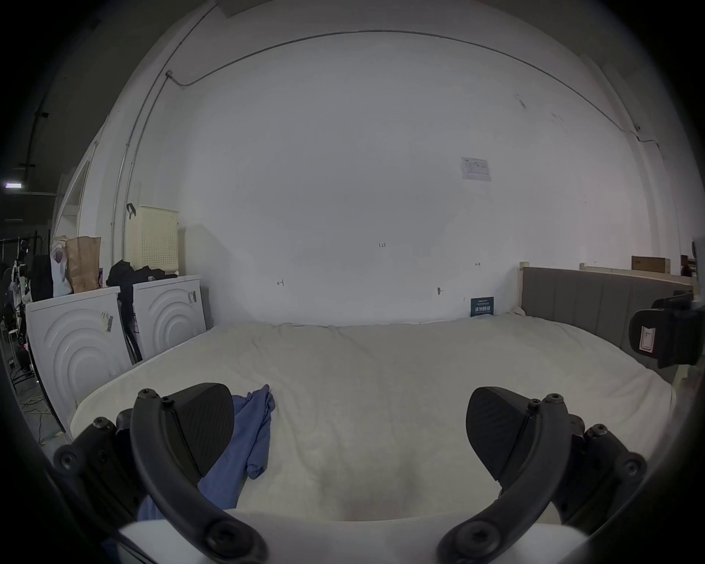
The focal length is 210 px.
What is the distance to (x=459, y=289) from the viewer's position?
46.35 inches

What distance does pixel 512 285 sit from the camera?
1.14 m

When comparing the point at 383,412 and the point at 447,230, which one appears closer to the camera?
the point at 383,412

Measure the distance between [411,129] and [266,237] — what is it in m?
1.19

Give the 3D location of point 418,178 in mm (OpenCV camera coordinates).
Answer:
(400, -639, 1132)

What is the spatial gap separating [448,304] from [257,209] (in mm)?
1365

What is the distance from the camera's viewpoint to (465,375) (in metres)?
0.55

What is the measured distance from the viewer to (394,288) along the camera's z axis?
1209 millimetres

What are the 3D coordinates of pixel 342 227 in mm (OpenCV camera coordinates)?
(-62, -331, 1203)

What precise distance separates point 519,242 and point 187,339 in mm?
2257

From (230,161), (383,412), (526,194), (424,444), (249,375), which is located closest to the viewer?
(424,444)

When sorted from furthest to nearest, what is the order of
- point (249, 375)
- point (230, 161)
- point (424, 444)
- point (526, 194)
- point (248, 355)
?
point (230, 161)
point (526, 194)
point (248, 355)
point (249, 375)
point (424, 444)

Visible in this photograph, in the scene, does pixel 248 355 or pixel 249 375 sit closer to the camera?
pixel 249 375

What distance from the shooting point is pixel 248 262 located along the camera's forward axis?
127.5 cm

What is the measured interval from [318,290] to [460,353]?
2.812 ft

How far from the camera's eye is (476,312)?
3.865 ft

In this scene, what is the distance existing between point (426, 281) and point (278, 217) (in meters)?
1.00

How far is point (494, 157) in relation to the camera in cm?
106.1

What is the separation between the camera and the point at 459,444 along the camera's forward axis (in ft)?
0.99

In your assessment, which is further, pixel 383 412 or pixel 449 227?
pixel 449 227

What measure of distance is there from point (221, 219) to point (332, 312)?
1.04m

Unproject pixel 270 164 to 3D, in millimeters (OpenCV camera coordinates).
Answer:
(-557, -803, 1197)

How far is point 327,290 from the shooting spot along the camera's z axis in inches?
48.96
